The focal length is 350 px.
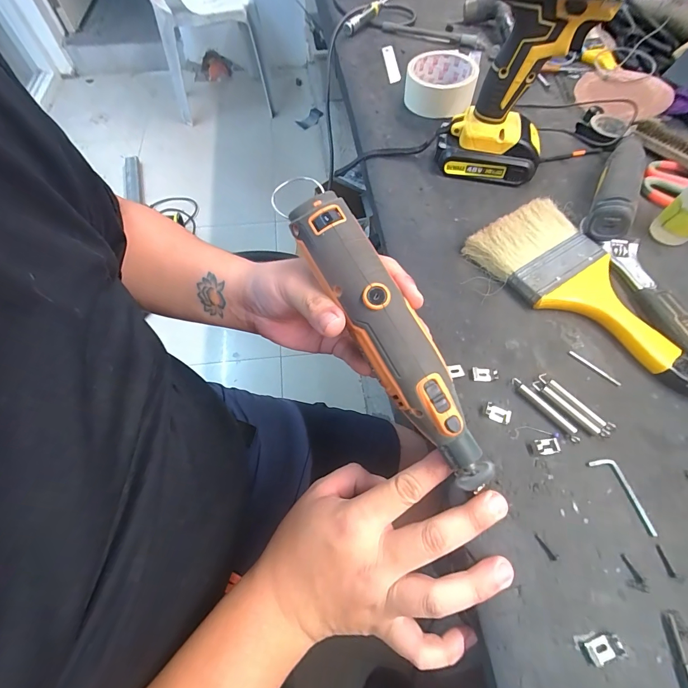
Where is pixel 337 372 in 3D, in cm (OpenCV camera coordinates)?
(-2.2, 9.0, 110.2)

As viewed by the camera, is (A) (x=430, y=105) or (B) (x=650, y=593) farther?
(A) (x=430, y=105)

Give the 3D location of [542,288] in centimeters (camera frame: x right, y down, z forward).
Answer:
(18.0, -5.0, 31.5)

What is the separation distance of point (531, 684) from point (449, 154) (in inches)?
17.85

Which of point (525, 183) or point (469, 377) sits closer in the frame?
point (469, 377)

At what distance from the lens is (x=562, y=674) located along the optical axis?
0.678 ft

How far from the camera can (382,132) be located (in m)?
0.45

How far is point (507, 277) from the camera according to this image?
0.33 meters

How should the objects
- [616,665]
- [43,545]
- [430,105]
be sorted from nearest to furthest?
[43,545] → [616,665] → [430,105]

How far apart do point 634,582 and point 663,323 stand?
0.703 feet

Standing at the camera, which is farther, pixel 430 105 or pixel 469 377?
pixel 430 105

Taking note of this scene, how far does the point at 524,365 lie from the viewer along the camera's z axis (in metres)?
0.30

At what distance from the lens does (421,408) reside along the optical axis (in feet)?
0.76

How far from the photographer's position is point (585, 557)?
234 millimetres

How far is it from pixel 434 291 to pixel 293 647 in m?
0.31

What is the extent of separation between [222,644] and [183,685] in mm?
29

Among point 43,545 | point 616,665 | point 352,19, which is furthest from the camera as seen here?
point 352,19

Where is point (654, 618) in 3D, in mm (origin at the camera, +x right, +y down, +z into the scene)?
(195, 173, 219)

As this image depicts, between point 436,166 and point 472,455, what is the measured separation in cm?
33.4

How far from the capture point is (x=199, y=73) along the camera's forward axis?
1.86 metres

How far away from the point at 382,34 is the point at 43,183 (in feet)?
2.00

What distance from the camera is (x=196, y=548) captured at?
27.3 centimetres

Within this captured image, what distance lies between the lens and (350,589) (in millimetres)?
237
